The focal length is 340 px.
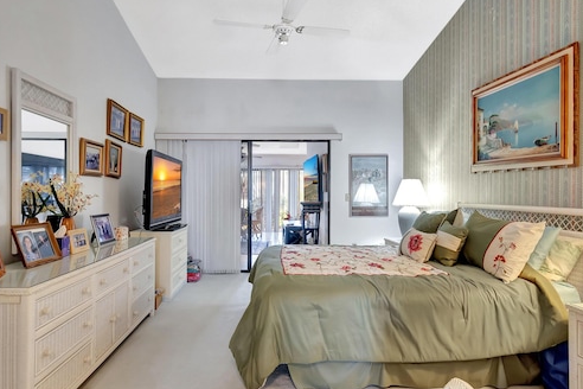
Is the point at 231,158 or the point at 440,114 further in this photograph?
the point at 231,158

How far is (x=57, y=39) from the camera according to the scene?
8.11 feet

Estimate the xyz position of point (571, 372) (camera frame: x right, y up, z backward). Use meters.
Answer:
(1.50, -0.96, -1.88)

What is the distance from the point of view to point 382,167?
16.0 ft

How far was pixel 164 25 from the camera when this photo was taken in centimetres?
375

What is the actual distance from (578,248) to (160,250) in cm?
352

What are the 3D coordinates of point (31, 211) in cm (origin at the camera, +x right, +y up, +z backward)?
(-174, -11, -218)

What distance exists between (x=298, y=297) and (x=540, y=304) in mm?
1467

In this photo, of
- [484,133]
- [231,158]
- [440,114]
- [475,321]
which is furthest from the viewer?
[231,158]

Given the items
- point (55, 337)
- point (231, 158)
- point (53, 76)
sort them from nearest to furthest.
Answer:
point (55, 337), point (53, 76), point (231, 158)

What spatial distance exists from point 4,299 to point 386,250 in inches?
114

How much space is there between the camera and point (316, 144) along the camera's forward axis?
225 inches

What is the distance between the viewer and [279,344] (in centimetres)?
197

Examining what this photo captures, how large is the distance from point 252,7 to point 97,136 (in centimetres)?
200

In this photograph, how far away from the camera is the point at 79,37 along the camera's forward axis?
109 inches

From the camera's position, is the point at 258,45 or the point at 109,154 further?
the point at 258,45

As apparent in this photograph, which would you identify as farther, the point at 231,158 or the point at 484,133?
the point at 231,158

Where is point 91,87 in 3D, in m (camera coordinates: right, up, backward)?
(-1.80, 0.97, -2.98)

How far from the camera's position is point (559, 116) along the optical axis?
2486 millimetres

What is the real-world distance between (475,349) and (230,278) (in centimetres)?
322

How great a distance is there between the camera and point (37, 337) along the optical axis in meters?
1.53

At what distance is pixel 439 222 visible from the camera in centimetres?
315

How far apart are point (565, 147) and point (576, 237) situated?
0.62 metres
